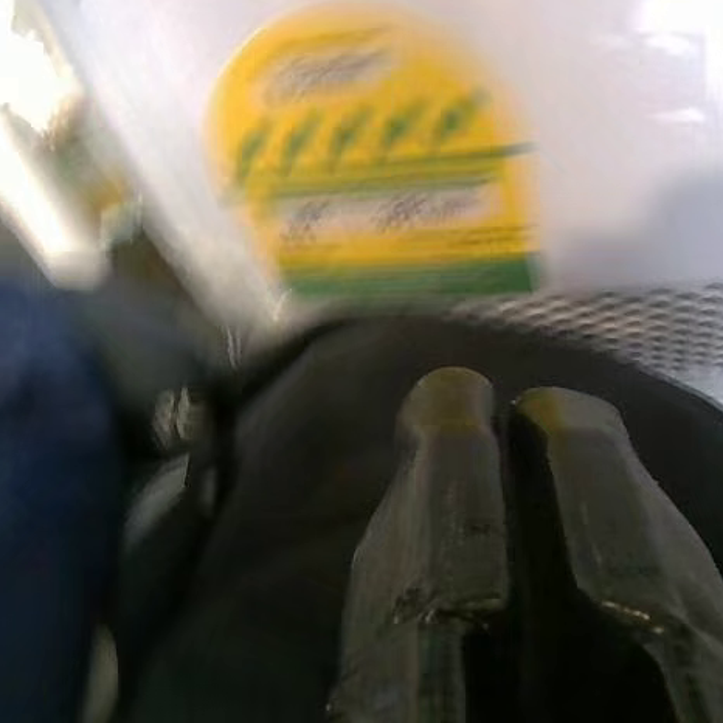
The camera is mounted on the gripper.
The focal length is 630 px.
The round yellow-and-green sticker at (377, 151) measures 7.4 centimetres across.
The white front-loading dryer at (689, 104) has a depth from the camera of 12.6 centimetres.
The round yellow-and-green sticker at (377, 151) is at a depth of 14.1 centimetres.
